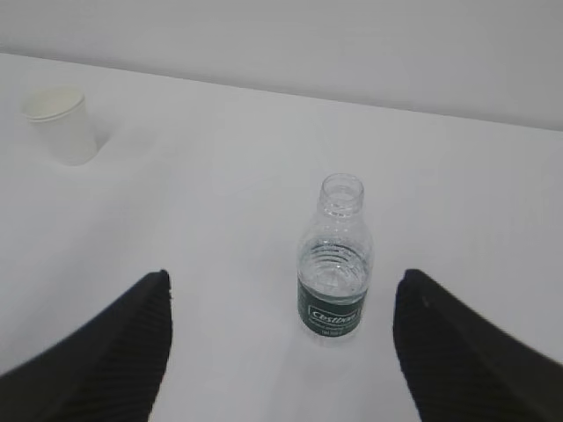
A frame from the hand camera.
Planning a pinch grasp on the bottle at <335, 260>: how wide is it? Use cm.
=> About 5.6 centimeters.
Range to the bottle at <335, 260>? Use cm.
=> About 31.7 centimeters.
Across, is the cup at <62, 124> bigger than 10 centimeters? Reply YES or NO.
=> NO.
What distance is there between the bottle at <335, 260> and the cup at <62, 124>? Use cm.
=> About 39.0 centimeters.
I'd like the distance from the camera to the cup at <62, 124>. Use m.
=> About 0.522 meters.
